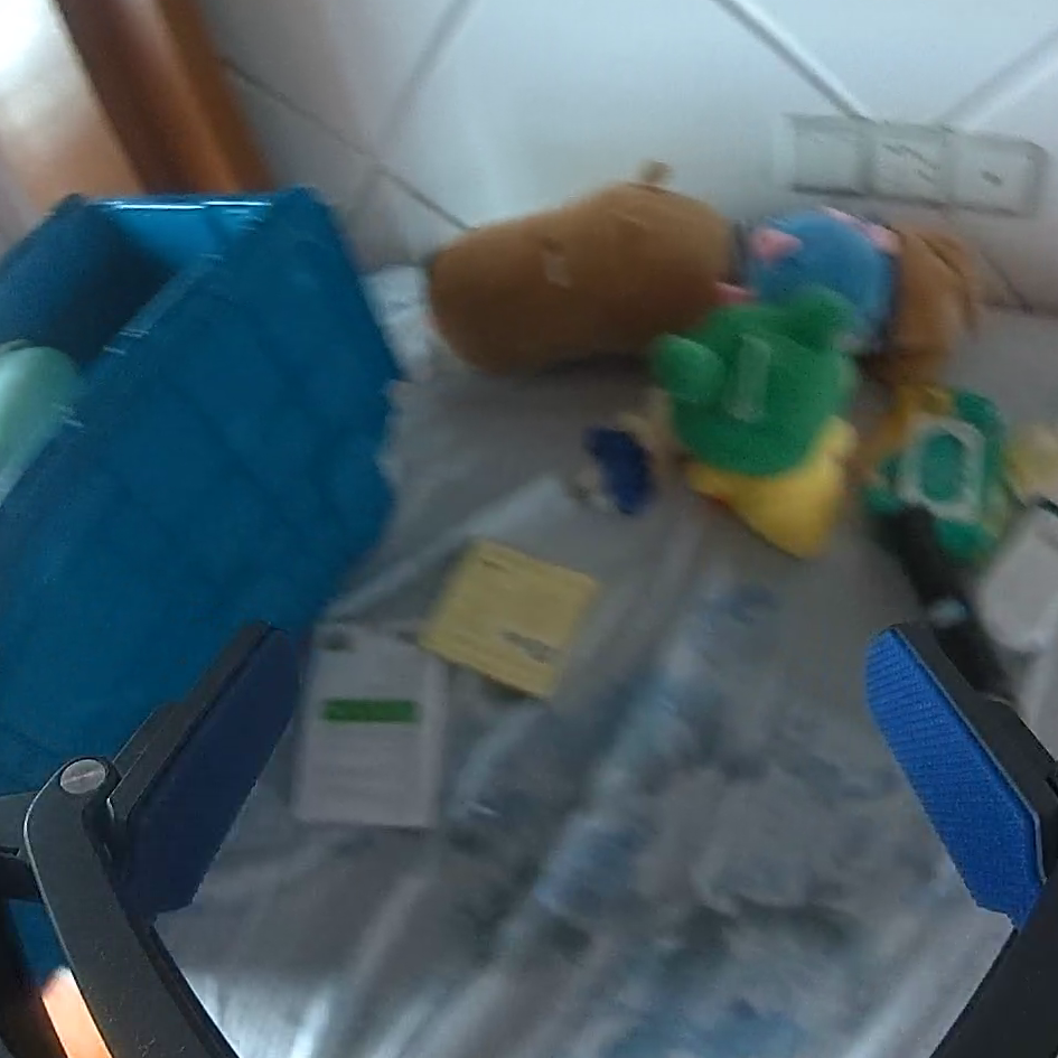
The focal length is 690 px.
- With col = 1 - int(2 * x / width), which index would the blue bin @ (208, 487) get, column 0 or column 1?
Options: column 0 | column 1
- column 1
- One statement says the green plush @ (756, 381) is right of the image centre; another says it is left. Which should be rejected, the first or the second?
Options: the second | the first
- the second
